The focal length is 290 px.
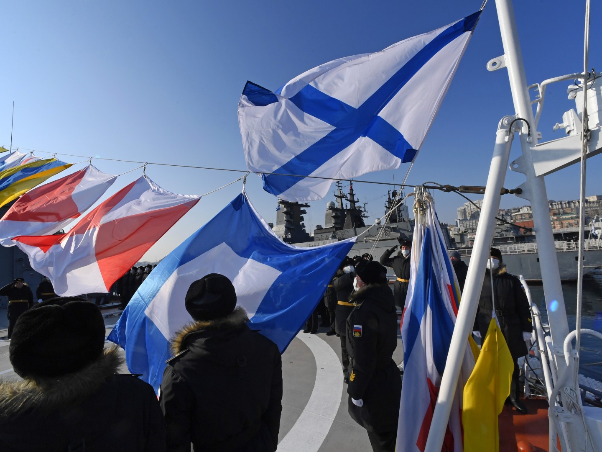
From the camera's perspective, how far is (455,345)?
179cm

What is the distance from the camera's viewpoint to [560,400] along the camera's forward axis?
5.62 ft

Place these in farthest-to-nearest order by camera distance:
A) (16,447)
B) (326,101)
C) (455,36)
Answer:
1. (326,101)
2. (455,36)
3. (16,447)

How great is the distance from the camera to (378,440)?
2281 millimetres

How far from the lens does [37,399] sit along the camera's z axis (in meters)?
1.07

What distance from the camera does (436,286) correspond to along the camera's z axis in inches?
94.7

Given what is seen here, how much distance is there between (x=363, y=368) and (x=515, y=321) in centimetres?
249

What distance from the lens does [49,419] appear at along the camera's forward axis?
1052 mm

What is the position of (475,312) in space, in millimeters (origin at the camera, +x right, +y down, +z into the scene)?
(1082, 532, 1761)

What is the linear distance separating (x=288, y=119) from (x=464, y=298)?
2.30m

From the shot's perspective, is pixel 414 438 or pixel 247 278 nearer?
pixel 414 438

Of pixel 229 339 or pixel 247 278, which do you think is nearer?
pixel 229 339

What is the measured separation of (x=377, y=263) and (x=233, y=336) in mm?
1511

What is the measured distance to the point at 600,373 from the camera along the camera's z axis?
5731 millimetres

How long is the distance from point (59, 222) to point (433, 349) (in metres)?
5.16

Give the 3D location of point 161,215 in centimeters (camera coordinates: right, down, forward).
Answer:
(-174, -13, 375)

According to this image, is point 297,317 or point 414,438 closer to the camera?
point 414,438

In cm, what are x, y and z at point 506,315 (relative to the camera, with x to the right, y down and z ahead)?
(254, 110, 349)

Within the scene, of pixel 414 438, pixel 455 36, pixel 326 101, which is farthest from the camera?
pixel 326 101

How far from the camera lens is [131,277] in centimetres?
1058

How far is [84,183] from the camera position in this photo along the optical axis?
500 centimetres

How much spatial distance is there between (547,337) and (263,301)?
7.15 ft

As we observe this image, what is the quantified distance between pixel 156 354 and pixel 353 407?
5.43ft
